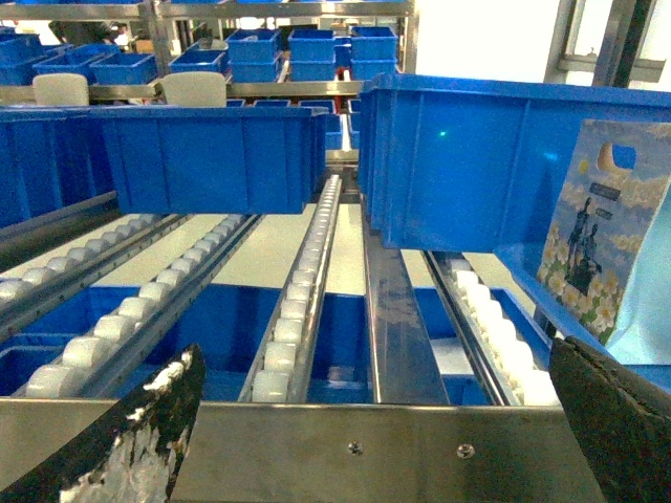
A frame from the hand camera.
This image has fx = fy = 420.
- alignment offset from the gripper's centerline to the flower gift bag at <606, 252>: right: 0.170 meters, down: 0.070 meters
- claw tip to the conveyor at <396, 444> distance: 0.139 meters
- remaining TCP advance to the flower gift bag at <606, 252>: 0.174 meters
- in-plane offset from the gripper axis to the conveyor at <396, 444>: right: 0.018 meters, down: 0.122 meters
